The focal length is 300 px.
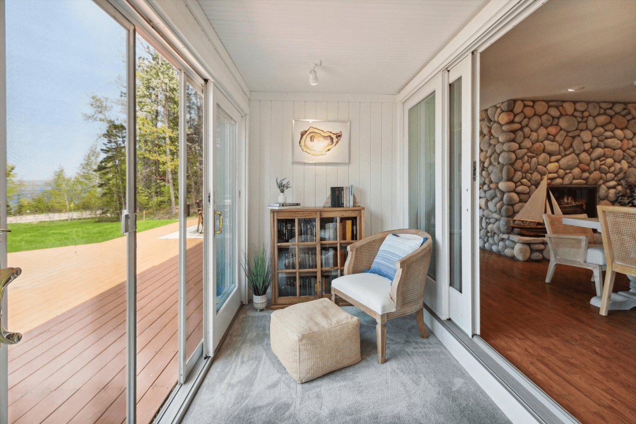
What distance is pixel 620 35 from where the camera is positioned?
2.66m

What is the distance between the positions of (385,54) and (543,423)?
101 inches

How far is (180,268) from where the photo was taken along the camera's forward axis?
185cm

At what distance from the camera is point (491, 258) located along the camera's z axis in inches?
200

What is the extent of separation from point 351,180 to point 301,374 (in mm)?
2174

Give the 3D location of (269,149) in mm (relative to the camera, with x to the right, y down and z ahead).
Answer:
(-553, -714, 3430)

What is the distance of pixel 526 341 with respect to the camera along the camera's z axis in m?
2.21

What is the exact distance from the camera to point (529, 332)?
2.38 m

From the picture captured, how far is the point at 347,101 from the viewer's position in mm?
3461

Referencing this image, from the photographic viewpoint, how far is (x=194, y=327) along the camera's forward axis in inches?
82.4

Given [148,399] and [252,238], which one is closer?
[148,399]

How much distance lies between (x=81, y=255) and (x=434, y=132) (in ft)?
8.71

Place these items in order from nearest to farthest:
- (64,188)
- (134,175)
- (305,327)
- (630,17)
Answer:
(64,188), (134,175), (305,327), (630,17)

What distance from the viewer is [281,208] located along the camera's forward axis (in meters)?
3.11

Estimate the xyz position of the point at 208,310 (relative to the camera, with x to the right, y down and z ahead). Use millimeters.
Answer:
(-788, 707, 2178)

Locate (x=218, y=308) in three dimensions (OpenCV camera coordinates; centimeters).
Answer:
(-81, 78, 245)

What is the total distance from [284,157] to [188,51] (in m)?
1.79

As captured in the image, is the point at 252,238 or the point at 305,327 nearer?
the point at 305,327

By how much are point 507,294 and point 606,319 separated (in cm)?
79

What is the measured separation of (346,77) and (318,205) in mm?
1369

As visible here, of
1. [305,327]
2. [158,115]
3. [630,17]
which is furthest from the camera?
[630,17]

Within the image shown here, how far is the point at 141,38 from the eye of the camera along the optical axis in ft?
4.63

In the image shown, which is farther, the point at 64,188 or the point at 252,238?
the point at 252,238
